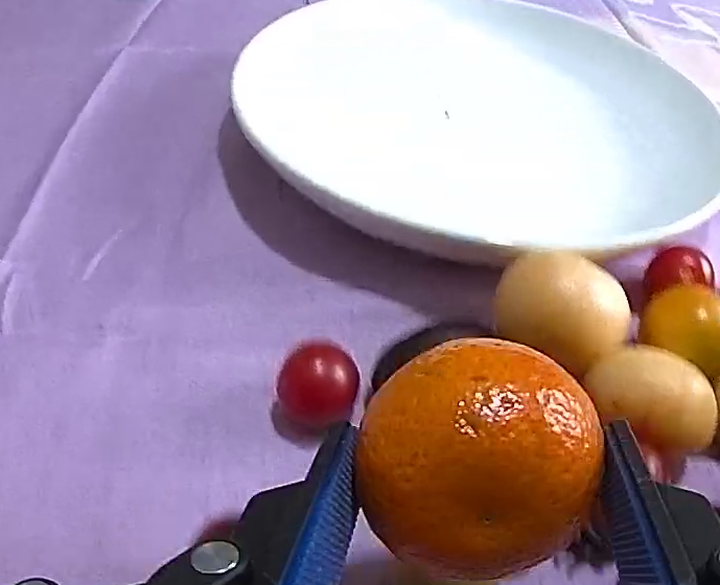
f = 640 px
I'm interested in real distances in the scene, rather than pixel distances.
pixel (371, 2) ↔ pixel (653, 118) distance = 187 mm
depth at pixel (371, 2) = 373 mm
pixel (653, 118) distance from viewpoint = 330 mm
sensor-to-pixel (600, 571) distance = 168 mm
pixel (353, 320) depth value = 237 mm
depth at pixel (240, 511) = 182 mm
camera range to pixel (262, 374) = 218 mm
